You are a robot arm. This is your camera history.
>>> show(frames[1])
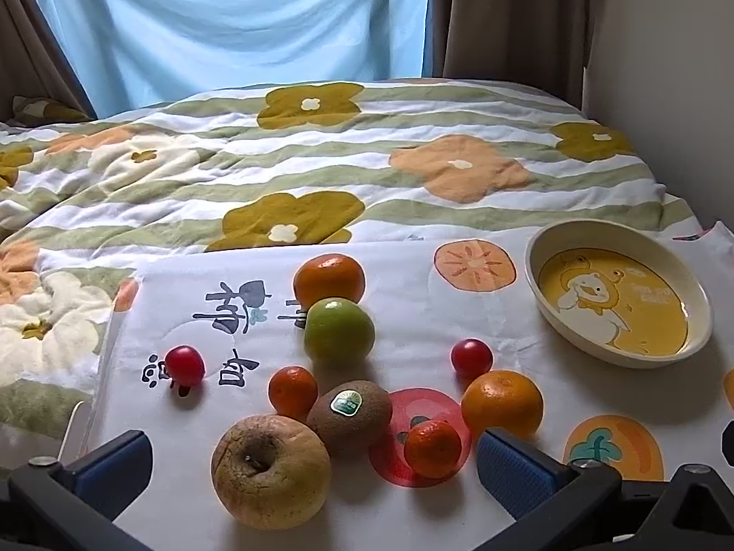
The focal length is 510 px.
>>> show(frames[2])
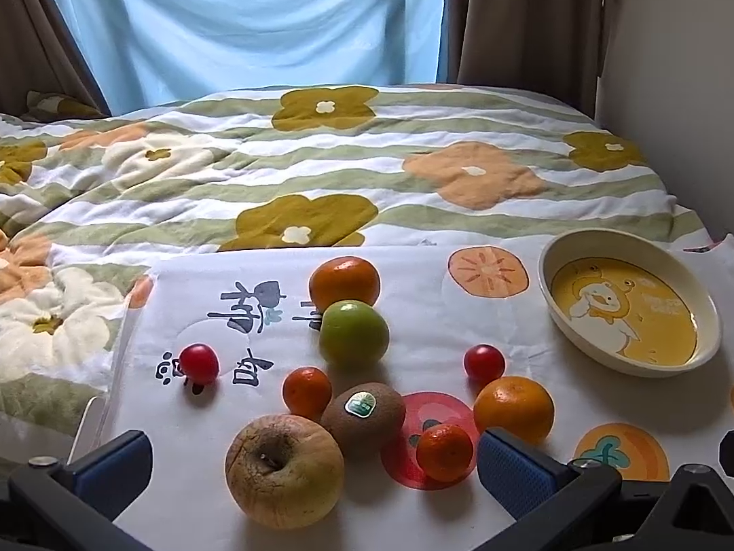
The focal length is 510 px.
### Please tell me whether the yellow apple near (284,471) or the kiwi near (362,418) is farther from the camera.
the kiwi

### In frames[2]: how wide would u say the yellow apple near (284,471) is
roughly 7.3cm

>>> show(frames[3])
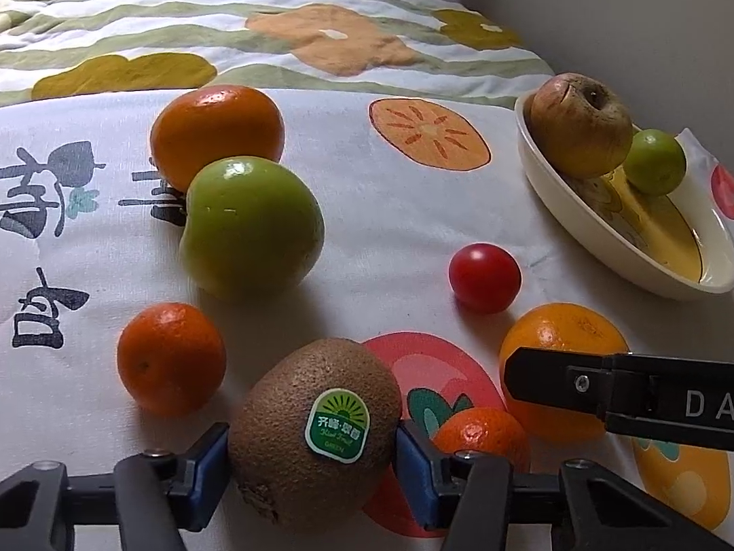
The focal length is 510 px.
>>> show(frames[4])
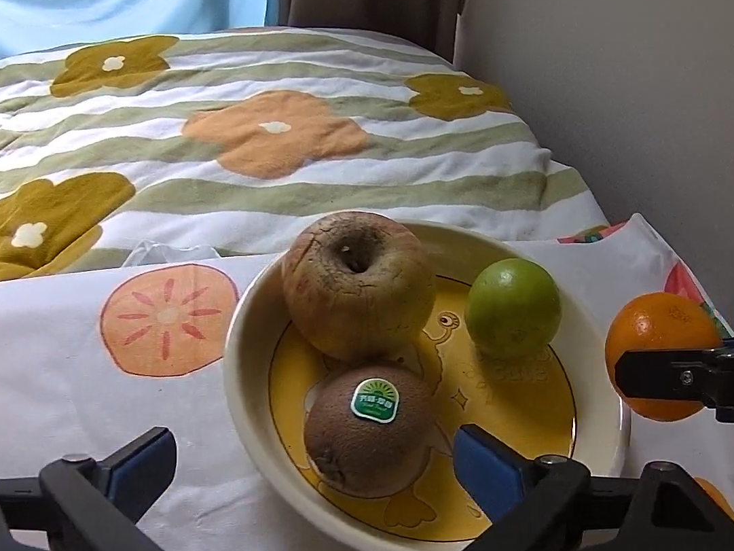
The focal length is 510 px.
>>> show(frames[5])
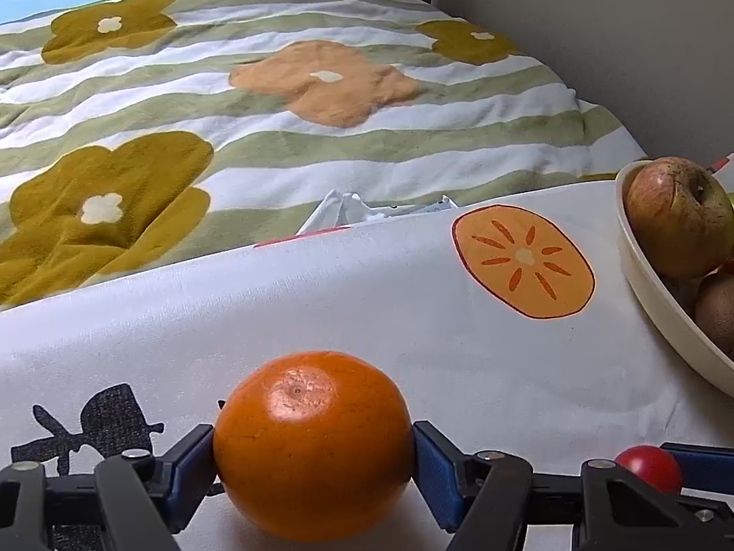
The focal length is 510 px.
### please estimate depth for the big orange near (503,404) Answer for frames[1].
About 32.5cm.

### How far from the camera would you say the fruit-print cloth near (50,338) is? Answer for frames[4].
Depth: 26.5cm.

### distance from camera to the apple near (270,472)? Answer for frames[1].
The apple near (270,472) sits about 28.6cm away.

